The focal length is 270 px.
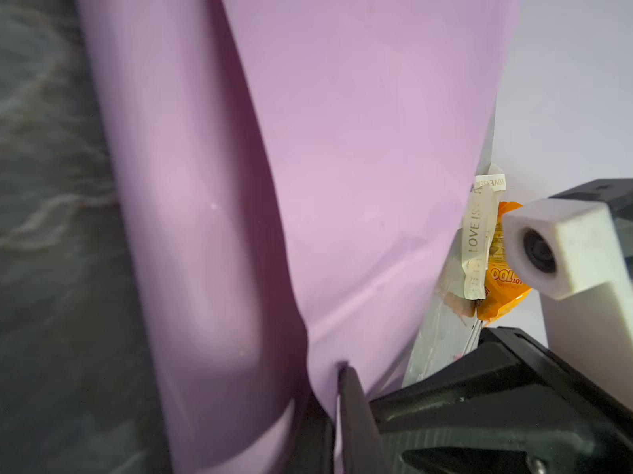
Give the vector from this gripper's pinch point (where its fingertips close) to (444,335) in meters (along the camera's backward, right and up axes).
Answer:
(-0.200, 0.141, -0.054)

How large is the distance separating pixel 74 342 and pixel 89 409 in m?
0.01

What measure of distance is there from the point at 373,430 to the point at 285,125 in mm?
69

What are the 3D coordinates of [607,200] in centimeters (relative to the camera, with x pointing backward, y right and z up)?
(-8.2, 9.6, 1.1)

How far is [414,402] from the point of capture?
0.390 ft

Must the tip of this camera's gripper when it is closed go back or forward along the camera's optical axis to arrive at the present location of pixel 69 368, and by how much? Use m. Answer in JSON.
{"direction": "back", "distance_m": 0.042}

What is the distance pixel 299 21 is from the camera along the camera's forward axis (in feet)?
0.15

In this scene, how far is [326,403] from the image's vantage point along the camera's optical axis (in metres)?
0.08

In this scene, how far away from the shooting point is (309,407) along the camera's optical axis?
7.4cm

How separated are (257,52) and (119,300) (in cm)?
5.3

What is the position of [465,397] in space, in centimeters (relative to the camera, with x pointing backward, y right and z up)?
(-12.1, 6.9, -7.0)

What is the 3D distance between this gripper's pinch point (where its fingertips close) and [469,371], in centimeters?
7.4

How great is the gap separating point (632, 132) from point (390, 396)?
595 millimetres

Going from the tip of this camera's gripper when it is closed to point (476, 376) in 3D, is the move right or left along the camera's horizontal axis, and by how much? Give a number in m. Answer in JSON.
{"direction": "right", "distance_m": 0.069}

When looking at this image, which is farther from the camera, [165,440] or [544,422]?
[544,422]

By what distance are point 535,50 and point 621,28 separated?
10.9 centimetres

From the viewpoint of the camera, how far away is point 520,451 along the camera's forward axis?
0.332 ft

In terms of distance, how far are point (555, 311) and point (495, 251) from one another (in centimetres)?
35.3

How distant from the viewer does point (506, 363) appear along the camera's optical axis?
12.0cm

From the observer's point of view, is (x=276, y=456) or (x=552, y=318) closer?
(x=276, y=456)

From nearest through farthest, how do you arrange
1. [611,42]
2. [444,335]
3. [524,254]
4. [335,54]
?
[335,54], [524,254], [444,335], [611,42]

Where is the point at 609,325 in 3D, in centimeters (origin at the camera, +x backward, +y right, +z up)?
(-9.0, 10.6, -3.0)

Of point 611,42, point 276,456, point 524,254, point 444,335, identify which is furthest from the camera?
point 611,42

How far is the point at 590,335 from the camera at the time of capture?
0.10m

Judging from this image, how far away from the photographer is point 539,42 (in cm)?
44.2

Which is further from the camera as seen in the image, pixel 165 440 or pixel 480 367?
pixel 480 367

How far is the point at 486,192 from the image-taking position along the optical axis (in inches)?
12.45
